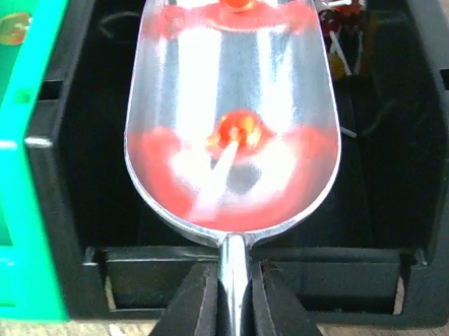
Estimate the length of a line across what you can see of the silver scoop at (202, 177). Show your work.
Actual span: about 5.3 cm
Opposite edges: (131, 177), (334, 177)
Apparent span = 334 - 131 = 203 px
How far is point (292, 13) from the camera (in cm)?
14.0
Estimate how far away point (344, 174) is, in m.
0.17
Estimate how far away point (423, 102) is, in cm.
11.7
